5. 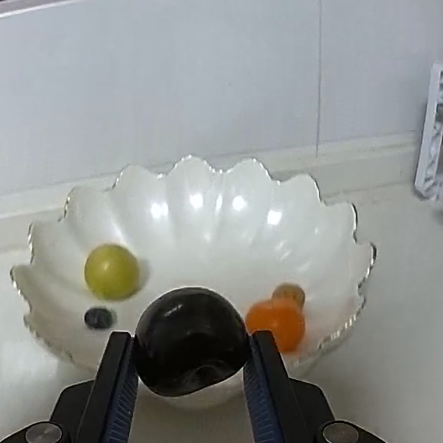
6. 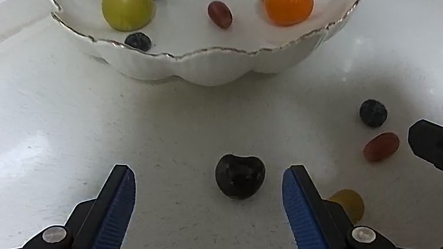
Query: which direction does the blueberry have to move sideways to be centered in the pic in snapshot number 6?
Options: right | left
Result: left
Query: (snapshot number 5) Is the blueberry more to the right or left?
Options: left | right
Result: left
